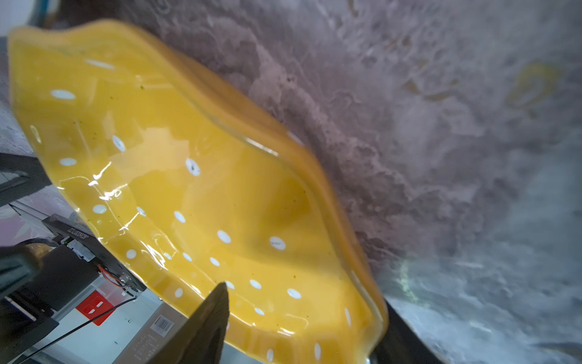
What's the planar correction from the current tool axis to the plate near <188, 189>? Left 2.1 in, up 1.4 in
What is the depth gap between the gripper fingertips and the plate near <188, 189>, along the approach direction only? 1.2 in
